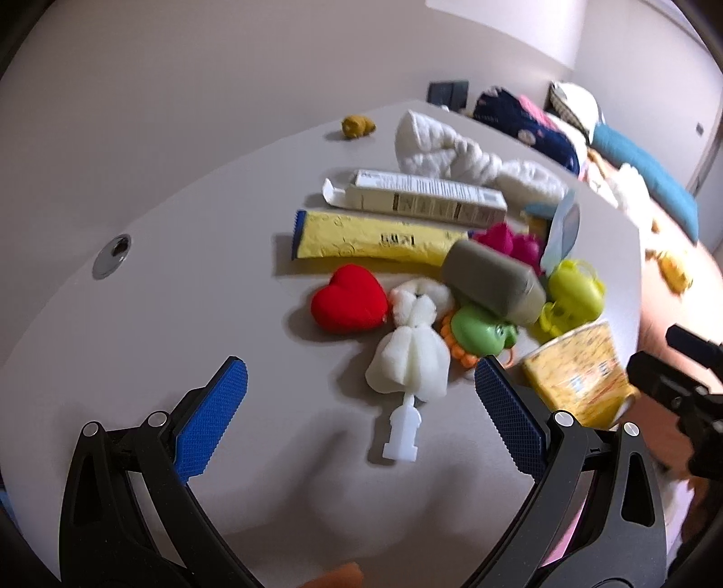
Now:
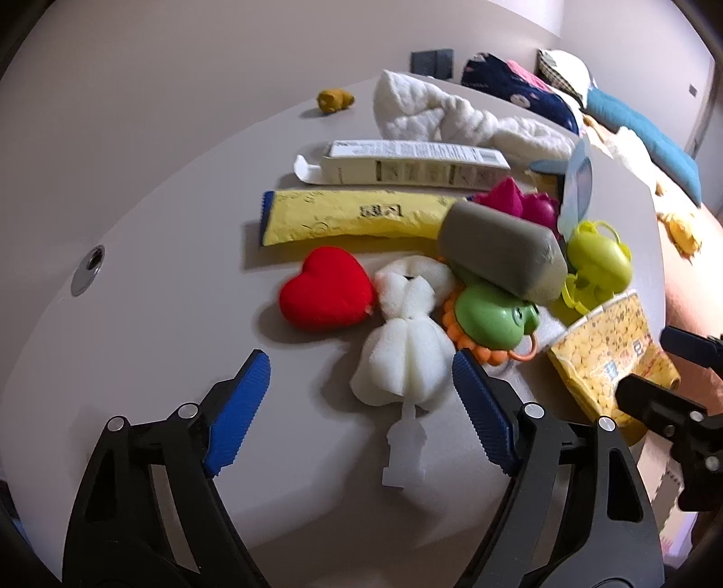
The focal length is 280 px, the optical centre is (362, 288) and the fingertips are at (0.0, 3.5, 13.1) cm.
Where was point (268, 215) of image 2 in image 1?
[302, 231]
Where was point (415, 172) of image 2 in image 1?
[426, 206]
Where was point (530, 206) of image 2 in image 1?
[519, 246]
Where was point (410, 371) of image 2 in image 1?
[411, 368]
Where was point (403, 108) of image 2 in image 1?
[421, 146]
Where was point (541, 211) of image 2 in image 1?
[528, 250]
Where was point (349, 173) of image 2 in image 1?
[370, 201]
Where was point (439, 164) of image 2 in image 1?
[447, 202]
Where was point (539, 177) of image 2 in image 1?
[531, 220]
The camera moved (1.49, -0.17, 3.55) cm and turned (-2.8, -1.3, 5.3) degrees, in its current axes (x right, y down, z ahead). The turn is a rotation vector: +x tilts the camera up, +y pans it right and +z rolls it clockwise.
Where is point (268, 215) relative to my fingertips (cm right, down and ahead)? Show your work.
In image 1: (302, 231)
Lens distortion: too large to triangulate
Estimated depth ≈ 16.6 cm
Right of the camera ≈ -6.0 cm
Down from the camera ≈ -4.6 cm
Offset = (right, down, depth) − fingertips = (-6.0, -4.6, 16.6) − (0.0, 3.5, 13.1) = (-6.0, -8.1, 3.5) cm
Between the fingers? no
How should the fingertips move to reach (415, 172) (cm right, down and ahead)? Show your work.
In image 1: (426, 206)
Lens distortion: too large to triangulate
Estimated depth ≈ 19.6 cm
Right of the camera ≈ 4.0 cm
Down from the camera ≈ -8.8 cm
Offset = (right, down, depth) − fingertips = (4.0, -8.8, 19.6) − (0.0, 3.5, 13.1) = (4.0, -12.3, 6.5) cm
Between the fingers? no
